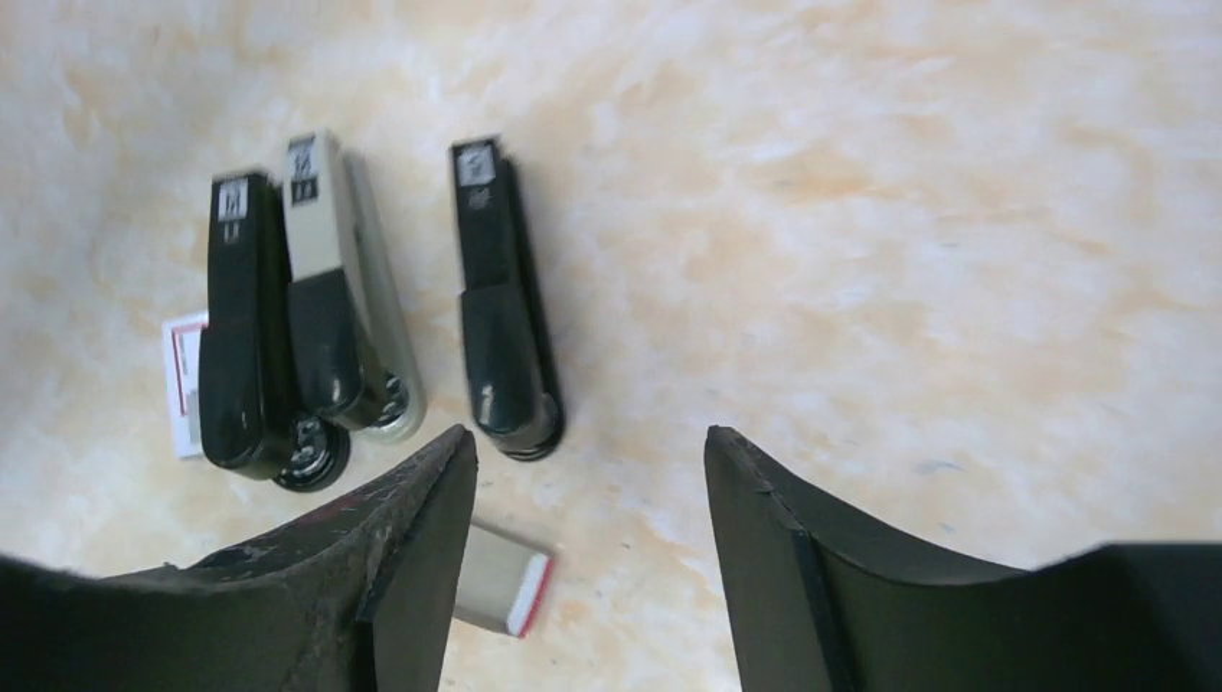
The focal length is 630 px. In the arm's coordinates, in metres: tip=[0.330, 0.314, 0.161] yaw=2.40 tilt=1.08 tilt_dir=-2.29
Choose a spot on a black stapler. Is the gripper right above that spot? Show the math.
Black stapler: at (268, 443)
Spot straight below the gripper: (614, 459)
Error right in the picture ≈ -0.136 m
Error up in the picture ≈ 0.004 m
Picture right, in the arm's axes = (cos(yaw), sin(yaw)) = (cos(2.40), sin(2.40)) = (-0.737, 0.675)
Picture up, in the arm's axes = (-sin(yaw), cos(yaw)) = (-0.675, -0.737)
Move = error right * picture right + error up * picture up = -0.136 * (-0.737, 0.675) + 0.004 * (-0.675, -0.737) = (0.098, -0.095) m
Target = tip + move = (0.330, 0.314) + (0.098, -0.095) = (0.428, 0.219) m
Length of the move = sqrt(0.098^2 + (-0.095)^2) = 0.136 m
Lined up (within 0.02 m)? 0.136 >= 0.02, so no
